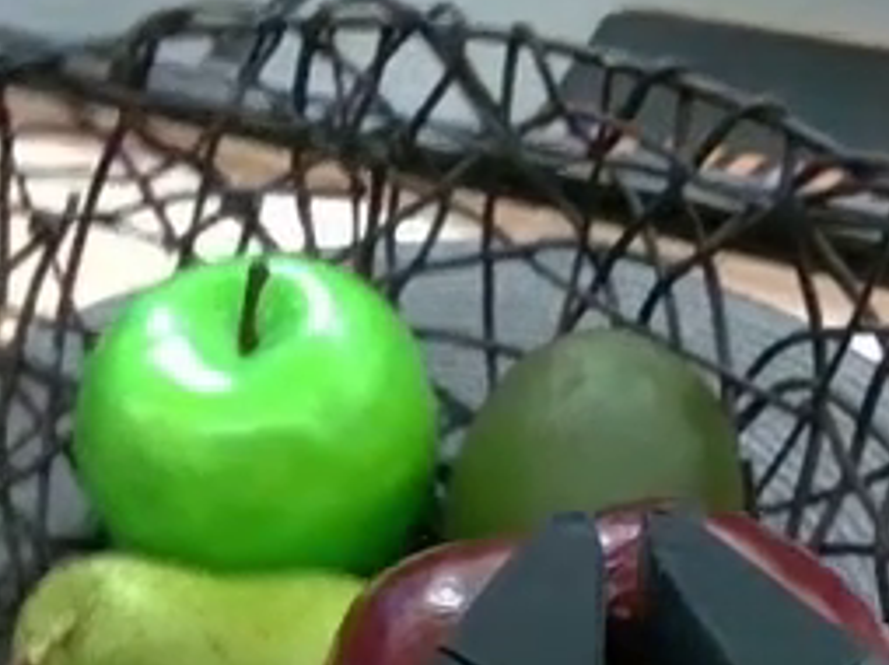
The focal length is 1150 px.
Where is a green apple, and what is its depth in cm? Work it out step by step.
Location: (253, 407)
Edges: (75, 414), (435, 414)
Apparent size = 435 - 75 = 360 px
Real size ≈ 7.8 cm
Distance from the camera = focal length × real size / apparent size = 1150 × 7.8 / 360 = 24.9 cm
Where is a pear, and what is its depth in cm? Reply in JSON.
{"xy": [169, 659], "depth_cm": 18.0}
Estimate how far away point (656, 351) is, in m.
0.26
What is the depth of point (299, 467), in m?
0.23
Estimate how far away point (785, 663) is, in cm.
7.4
